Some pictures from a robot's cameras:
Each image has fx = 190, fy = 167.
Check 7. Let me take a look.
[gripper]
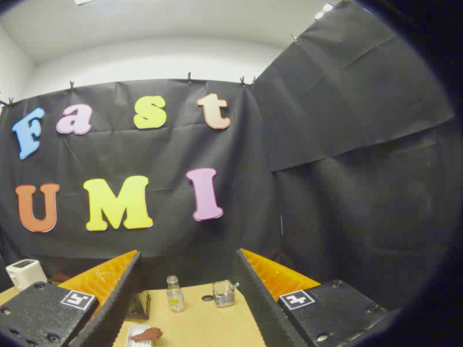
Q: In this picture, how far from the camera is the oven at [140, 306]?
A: 402 millimetres
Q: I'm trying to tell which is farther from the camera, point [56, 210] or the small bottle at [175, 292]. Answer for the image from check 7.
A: Point [56, 210]
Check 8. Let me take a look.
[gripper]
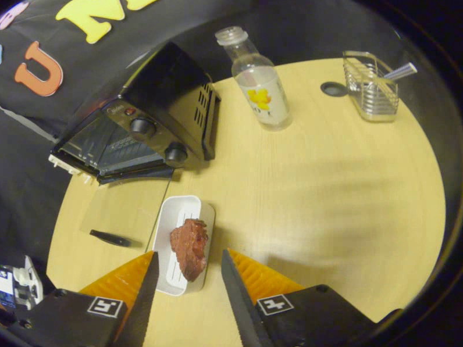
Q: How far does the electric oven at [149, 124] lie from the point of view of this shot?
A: 209 millimetres
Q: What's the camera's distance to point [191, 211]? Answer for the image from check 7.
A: 889 millimetres
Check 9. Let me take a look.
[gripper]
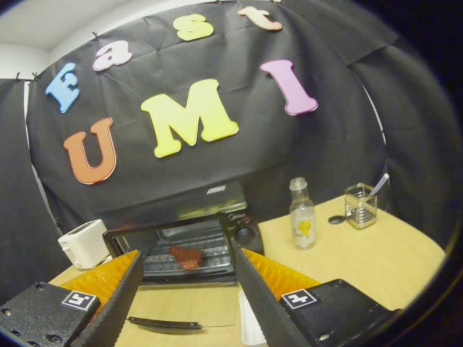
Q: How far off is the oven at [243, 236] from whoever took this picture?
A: 324 millimetres
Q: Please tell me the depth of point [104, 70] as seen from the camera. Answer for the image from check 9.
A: 622 millimetres
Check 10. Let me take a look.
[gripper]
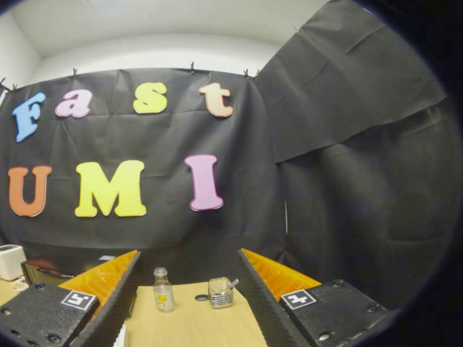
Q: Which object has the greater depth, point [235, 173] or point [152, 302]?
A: Point [235, 173]
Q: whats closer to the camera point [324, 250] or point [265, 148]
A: Point [324, 250]
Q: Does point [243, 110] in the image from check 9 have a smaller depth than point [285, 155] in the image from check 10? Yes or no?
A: Yes
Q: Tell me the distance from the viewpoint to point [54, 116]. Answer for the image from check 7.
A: 655 millimetres
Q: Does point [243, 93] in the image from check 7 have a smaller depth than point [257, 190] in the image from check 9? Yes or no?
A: No
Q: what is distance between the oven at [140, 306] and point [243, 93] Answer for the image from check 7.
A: 1415 millimetres
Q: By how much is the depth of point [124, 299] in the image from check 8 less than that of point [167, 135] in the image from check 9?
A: 626 millimetres
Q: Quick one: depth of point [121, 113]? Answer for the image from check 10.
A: 793 millimetres
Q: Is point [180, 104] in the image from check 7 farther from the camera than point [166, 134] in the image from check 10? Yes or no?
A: Yes
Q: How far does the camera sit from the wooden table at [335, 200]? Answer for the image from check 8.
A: 215 millimetres
